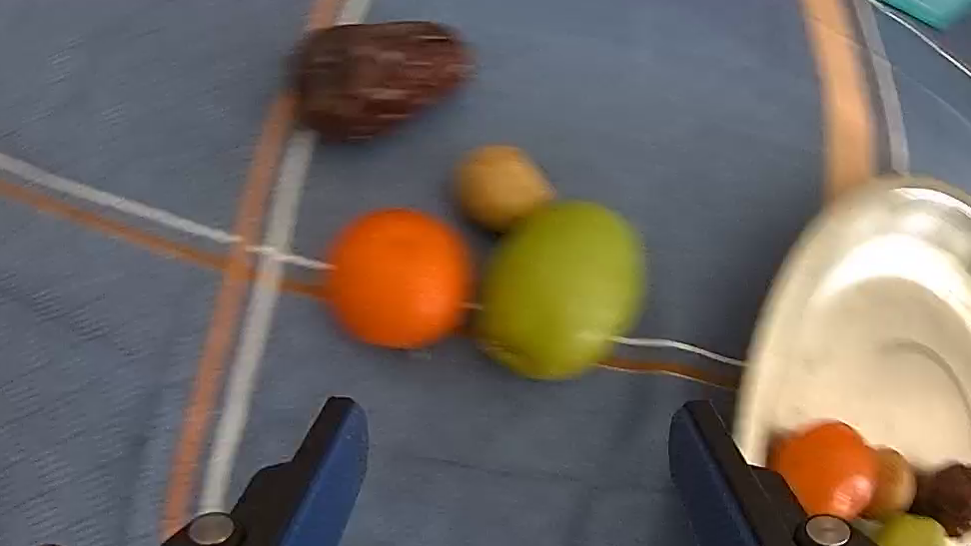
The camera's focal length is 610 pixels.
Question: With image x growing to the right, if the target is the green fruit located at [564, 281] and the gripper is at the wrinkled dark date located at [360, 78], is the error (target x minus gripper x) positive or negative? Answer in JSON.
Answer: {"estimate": "positive"}

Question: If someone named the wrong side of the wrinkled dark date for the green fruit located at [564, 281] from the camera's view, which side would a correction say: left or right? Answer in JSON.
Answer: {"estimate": "right"}

